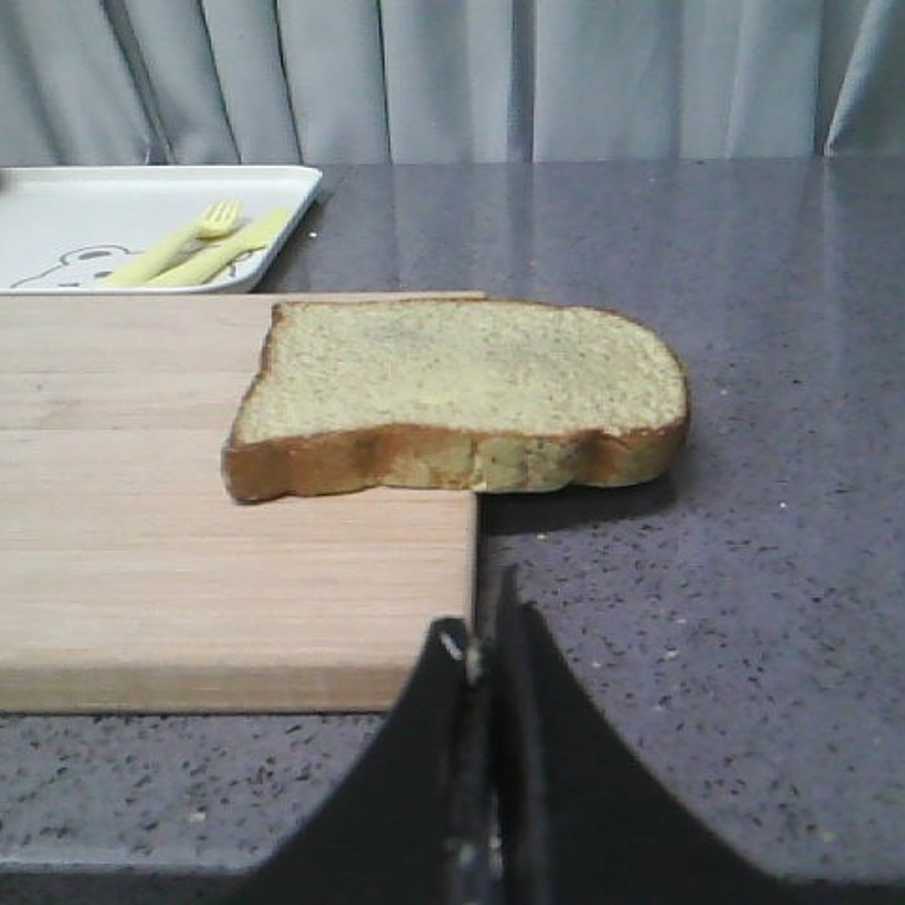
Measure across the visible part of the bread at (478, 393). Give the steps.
Real size ≈ 14.0 cm
Endpoints: (241, 402), (686, 387)
Apparent size = √((686 - 241)² + (402 - 387)²) = 445 px
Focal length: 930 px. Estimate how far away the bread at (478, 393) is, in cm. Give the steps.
Distance = focal length × real size / apparent size = 930 × 14.0 / 445 = 29.3 cm
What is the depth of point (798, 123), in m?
0.699
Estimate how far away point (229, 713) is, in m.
0.214
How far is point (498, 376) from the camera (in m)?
0.298
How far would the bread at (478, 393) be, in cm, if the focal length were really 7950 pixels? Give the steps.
Distance = focal length × real size / apparent size = 7950 × 14.0 / 445 = 250.1 cm
